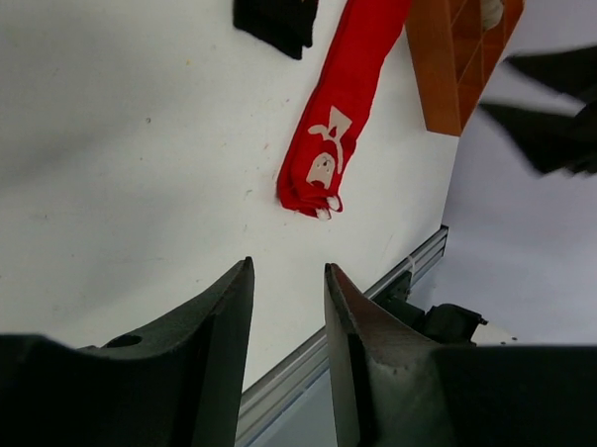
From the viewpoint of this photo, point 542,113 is 27.4 centimeters away.
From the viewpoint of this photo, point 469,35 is 47.5 centimeters away.
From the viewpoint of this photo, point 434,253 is 77.5 centimeters away.
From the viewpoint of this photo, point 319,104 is 33.2 centimeters away.
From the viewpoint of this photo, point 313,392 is 52.0 centimeters away.
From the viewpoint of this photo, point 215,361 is 8.9 centimeters away.
